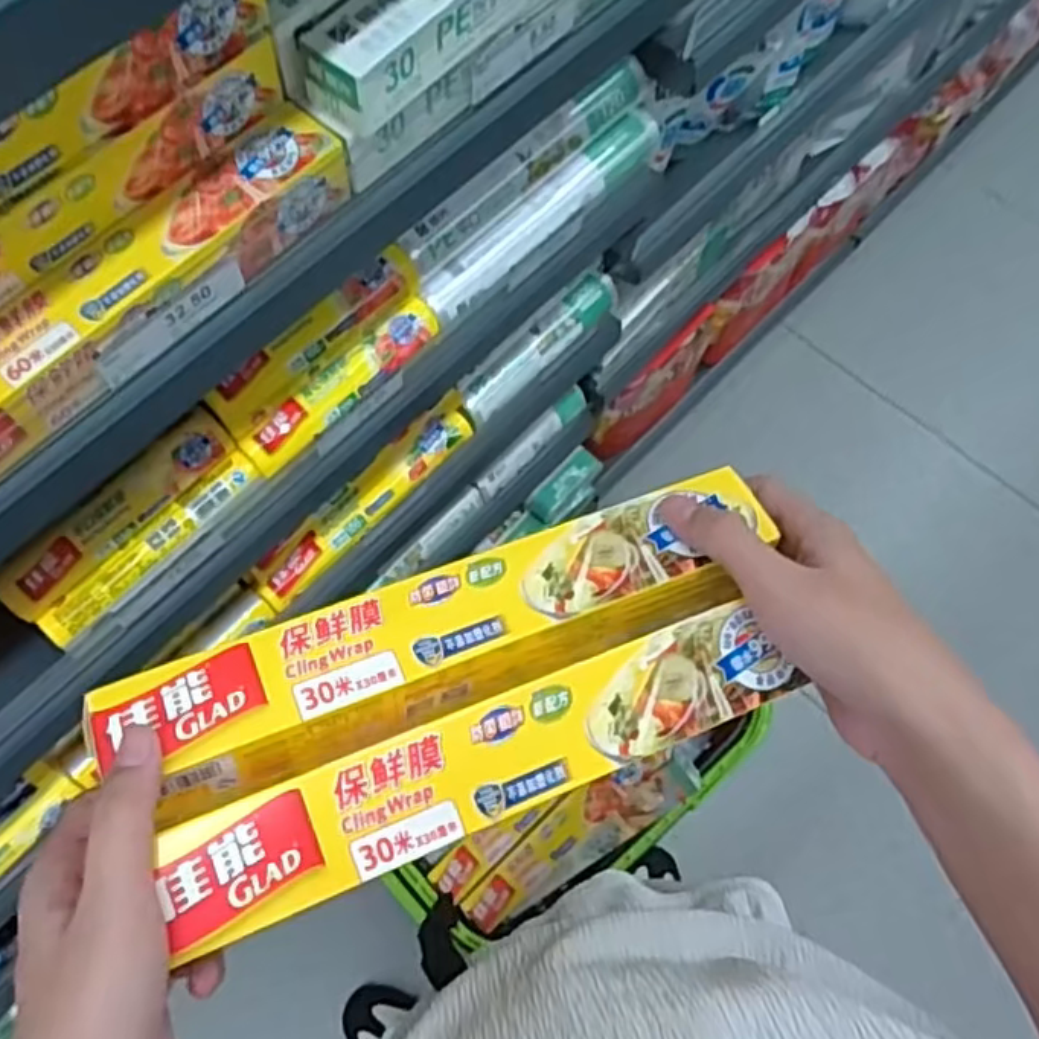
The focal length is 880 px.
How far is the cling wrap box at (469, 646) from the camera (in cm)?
39.6
